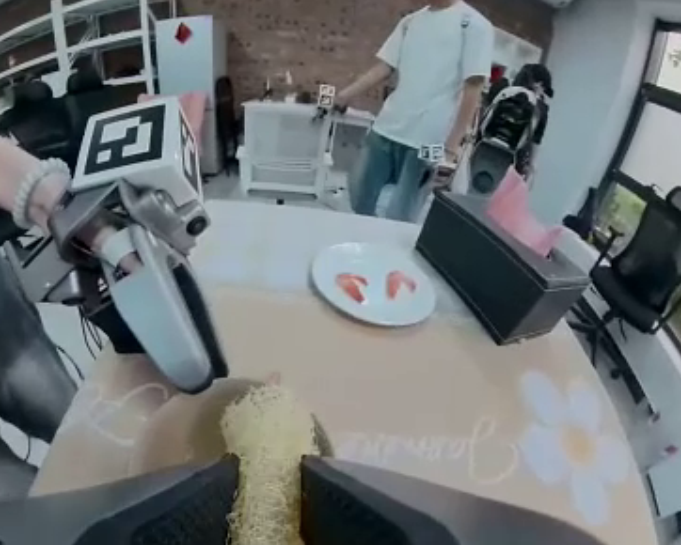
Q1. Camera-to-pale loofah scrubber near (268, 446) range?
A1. around 96 millimetres

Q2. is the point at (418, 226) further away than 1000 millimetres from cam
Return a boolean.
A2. false

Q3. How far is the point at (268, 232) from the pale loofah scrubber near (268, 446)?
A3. around 366 millimetres

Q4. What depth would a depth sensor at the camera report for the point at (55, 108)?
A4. around 1664 millimetres

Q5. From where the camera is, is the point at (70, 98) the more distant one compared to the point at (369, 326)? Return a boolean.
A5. true

